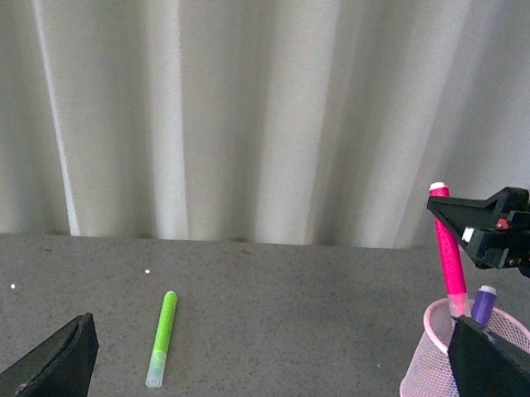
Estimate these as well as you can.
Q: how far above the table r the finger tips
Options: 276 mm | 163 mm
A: 276 mm
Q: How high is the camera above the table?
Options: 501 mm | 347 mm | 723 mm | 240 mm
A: 347 mm
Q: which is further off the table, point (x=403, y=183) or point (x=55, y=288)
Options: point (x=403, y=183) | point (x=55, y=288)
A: point (x=403, y=183)
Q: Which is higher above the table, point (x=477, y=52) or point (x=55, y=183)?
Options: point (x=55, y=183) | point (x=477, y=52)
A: point (x=477, y=52)
